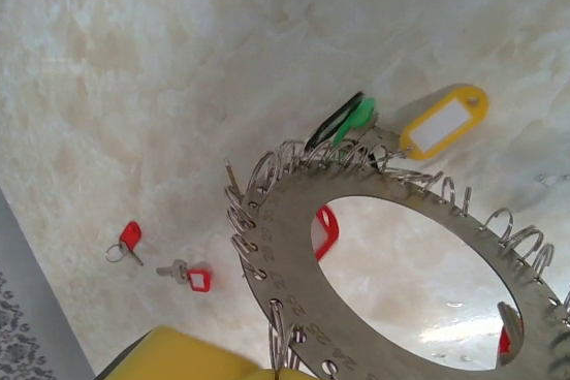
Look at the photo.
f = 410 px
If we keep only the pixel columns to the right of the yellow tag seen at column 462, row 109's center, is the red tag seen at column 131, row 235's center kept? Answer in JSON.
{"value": "no"}

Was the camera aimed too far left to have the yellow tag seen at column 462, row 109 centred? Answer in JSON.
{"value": "yes"}

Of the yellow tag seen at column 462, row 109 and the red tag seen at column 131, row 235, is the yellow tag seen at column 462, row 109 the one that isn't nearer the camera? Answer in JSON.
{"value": "no"}

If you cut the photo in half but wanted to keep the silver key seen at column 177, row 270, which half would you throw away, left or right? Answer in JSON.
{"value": "right"}

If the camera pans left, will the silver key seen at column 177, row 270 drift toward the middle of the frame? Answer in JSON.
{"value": "yes"}

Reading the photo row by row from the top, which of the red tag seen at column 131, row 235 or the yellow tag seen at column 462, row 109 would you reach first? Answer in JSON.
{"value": "the yellow tag"}

